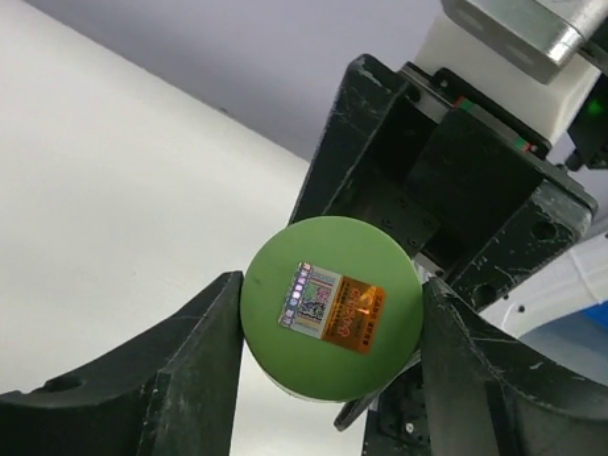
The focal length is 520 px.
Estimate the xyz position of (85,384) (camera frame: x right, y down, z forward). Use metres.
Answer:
(-0.031, 0.022, 0.075)

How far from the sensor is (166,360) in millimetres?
88

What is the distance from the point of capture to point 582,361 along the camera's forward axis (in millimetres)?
820

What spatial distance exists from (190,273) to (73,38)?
1.211 feet

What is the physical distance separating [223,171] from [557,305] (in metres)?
0.432

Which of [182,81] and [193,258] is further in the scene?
[182,81]

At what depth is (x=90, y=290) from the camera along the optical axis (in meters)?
0.521

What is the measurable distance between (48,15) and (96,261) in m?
0.448

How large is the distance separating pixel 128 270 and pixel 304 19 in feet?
1.323

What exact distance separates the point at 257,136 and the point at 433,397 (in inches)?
26.22

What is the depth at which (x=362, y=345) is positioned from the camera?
0.133m

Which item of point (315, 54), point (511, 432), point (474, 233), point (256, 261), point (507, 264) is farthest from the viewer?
point (315, 54)

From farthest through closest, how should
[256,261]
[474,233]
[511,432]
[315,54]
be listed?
[315,54] → [474,233] → [256,261] → [511,432]

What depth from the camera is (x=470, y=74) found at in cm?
17.8

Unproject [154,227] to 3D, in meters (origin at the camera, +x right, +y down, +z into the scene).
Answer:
(-0.169, -0.001, 0.594)

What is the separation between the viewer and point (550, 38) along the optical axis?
128 mm

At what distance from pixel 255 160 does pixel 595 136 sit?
52.1cm

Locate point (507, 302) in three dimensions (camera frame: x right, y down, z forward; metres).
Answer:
(0.201, 0.074, 0.500)

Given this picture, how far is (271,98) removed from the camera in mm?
797

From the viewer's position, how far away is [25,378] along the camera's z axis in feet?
1.486

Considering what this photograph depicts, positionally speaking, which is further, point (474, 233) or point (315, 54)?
point (315, 54)

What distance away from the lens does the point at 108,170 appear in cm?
60.7

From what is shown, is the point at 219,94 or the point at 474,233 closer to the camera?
the point at 474,233
